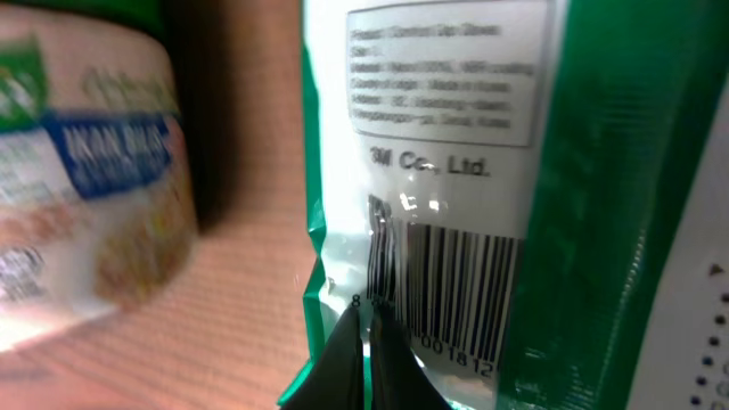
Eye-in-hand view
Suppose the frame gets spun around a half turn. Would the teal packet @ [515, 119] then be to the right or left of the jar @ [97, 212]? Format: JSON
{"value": "left"}
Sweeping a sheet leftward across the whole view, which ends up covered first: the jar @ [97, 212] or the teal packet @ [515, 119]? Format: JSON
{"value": "the teal packet"}
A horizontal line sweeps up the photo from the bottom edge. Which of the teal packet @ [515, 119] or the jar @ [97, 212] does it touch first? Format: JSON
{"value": "the jar"}
